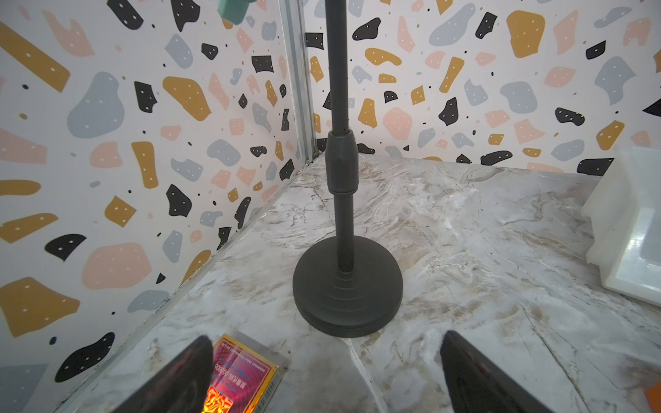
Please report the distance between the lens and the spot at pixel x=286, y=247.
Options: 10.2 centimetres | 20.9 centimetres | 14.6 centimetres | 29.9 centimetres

29.9 centimetres

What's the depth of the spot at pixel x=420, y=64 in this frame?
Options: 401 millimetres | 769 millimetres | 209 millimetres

401 millimetres

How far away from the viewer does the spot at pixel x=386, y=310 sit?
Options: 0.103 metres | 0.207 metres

0.207 metres

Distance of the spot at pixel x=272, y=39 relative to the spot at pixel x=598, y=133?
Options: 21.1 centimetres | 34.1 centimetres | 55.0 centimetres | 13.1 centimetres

55.0 centimetres

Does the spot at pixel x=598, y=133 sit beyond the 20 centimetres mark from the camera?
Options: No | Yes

Yes

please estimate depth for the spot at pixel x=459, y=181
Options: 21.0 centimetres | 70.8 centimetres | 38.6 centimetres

38.6 centimetres

